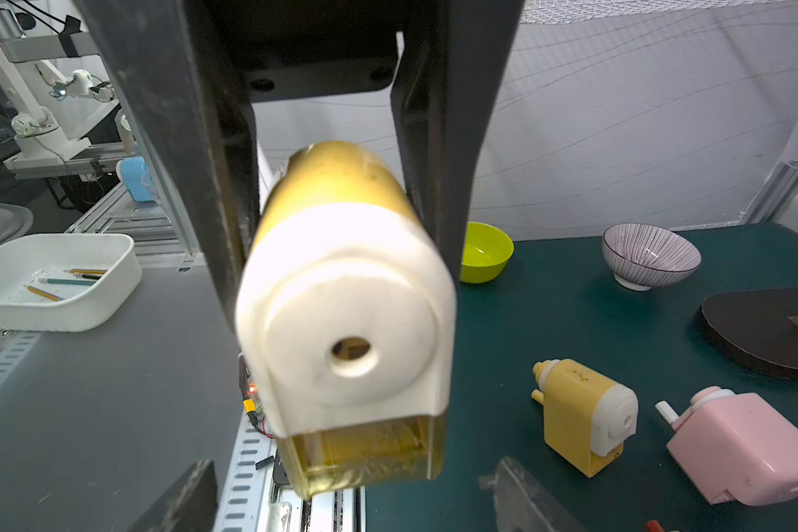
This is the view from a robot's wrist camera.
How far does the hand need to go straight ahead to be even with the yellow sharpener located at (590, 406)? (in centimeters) 16.5
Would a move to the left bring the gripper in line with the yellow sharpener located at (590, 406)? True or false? False
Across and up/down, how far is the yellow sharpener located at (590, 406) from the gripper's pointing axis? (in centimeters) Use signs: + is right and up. [20.3, -13.9]
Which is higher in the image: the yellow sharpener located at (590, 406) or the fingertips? The yellow sharpener located at (590, 406)
